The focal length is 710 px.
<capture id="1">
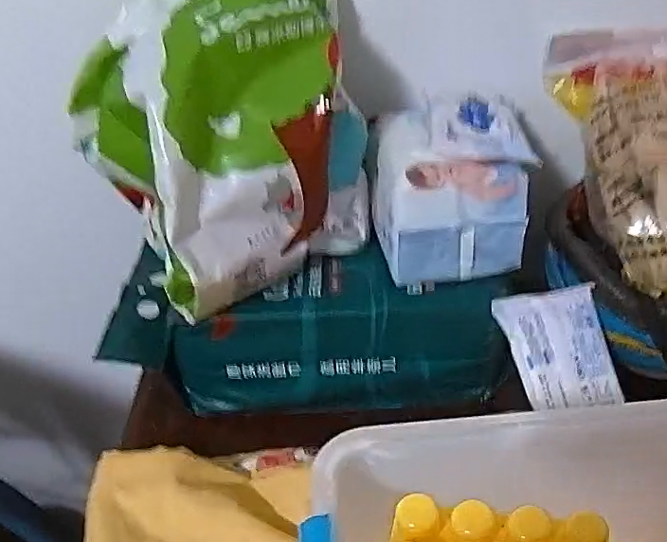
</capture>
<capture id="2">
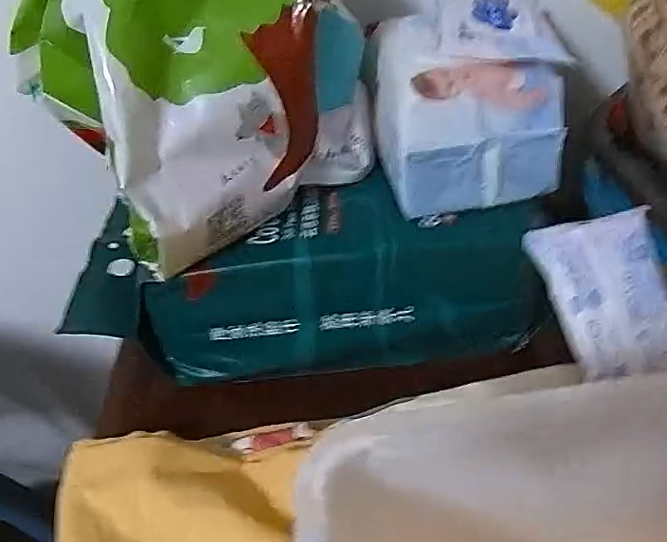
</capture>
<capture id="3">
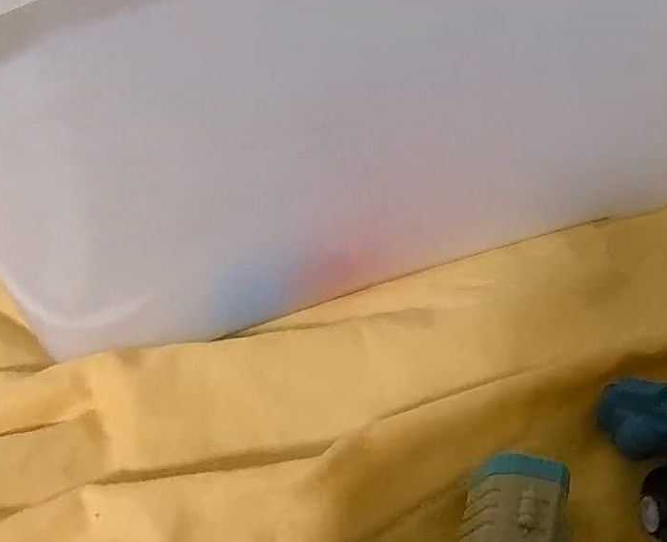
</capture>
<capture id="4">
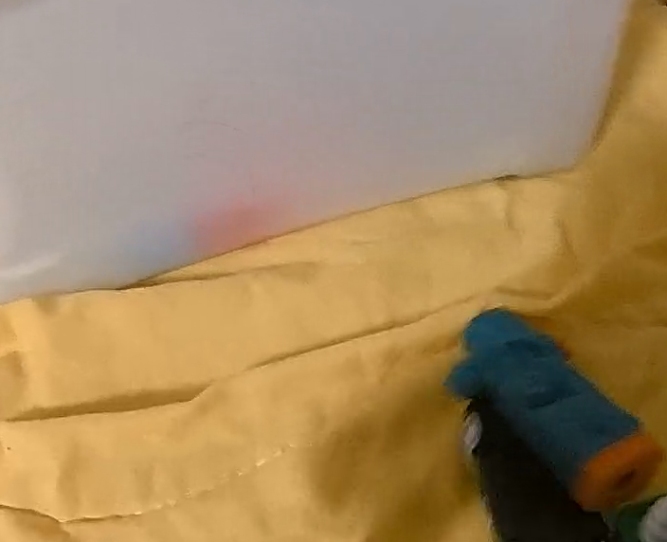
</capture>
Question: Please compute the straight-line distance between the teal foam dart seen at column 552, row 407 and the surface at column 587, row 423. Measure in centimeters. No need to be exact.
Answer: 1 cm

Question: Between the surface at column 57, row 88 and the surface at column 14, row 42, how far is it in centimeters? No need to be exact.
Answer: 2 cm

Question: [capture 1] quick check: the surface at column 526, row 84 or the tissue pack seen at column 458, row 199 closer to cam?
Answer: The tissue pack seen at column 458, row 199

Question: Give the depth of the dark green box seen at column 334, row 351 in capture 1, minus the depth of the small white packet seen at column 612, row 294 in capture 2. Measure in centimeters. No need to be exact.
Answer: 14 cm

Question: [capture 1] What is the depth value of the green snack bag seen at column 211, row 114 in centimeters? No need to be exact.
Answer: 50 cm

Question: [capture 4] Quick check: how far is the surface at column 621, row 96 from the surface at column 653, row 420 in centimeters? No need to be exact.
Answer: 16 cm

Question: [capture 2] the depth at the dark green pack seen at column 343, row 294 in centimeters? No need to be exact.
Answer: 46 cm

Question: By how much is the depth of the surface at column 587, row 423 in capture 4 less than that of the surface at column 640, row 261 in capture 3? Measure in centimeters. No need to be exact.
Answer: 7 cm

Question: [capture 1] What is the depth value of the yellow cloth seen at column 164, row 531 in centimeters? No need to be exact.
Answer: 46 cm

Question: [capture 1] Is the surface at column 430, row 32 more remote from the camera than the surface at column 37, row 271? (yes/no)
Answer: No

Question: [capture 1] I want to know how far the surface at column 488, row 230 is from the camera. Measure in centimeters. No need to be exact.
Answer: 53 cm

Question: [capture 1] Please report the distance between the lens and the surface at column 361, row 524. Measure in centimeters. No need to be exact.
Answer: 35 cm

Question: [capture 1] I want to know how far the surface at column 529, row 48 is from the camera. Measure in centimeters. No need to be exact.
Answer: 62 cm

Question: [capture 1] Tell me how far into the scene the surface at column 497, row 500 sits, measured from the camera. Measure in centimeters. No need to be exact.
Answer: 37 cm

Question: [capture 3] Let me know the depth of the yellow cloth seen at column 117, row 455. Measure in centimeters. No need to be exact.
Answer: 19 cm

